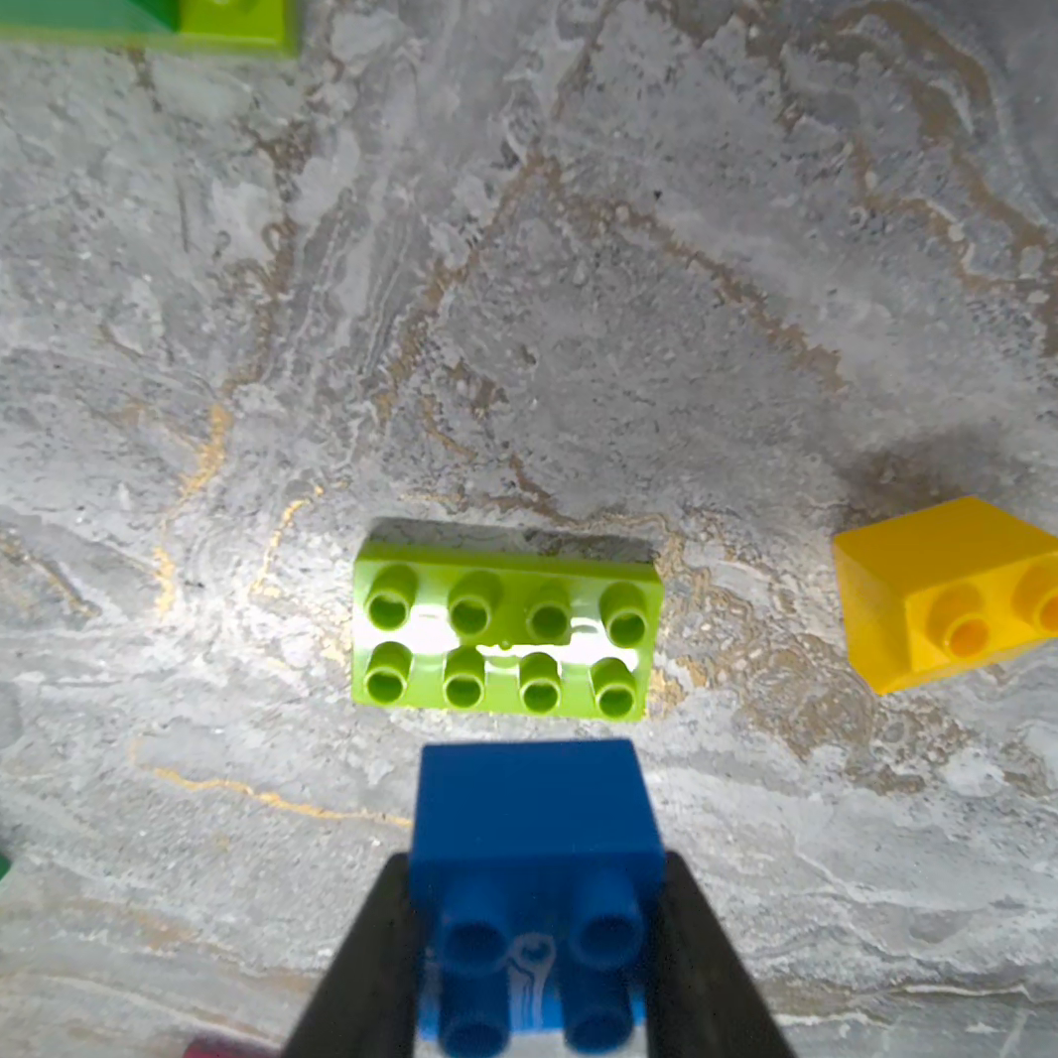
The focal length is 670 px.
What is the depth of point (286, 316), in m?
0.128
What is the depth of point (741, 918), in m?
0.180
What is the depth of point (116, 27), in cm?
10.2
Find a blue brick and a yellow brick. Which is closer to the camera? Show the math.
Blue brick: pixel (533, 834), depth ≈ 8.3 cm
Yellow brick: pixel (957, 582), depth ≈ 12.0 cm
Comparison: 8.3 < 12.0
Answer: blue brick
